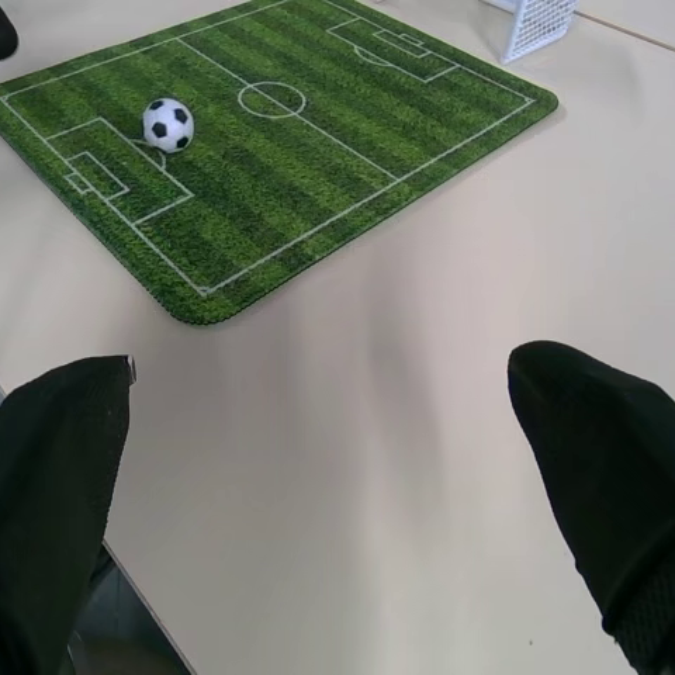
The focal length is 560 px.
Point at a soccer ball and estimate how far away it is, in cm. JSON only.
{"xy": [166, 125], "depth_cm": 25.1}
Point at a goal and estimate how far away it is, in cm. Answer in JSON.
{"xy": [535, 26], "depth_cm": 32.7}
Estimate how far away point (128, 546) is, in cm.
15.3
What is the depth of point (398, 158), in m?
0.263
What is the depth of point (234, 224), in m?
0.232
